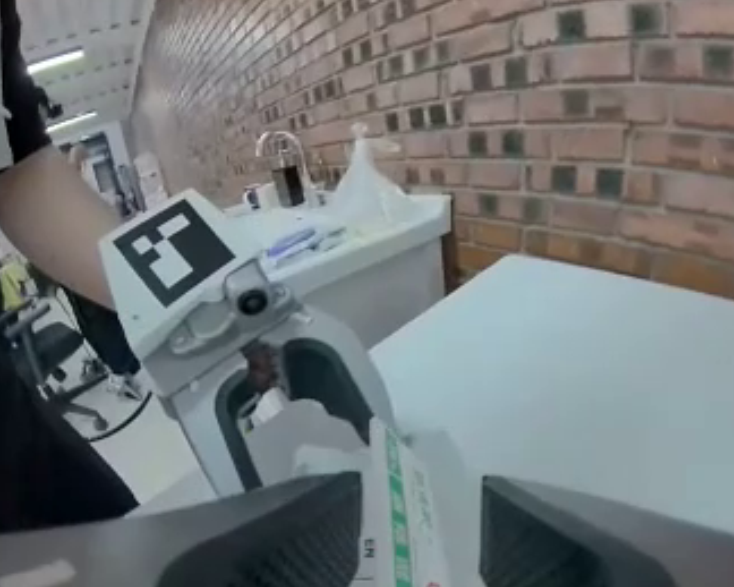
1. Guess how far the brick wall seen at x=639, y=14 is from the lens.
~0.293 meters
2. Identify whichever of the spot at x=723, y=424 and the spot at x=175, y=492 lies farther from the camera.
the spot at x=175, y=492
3. At what distance from the camera does the spot at x=470, y=220 appear?
~0.690 meters
4. How far into the scene is the spot at x=184, y=209, counting from the camera?
~0.204 meters
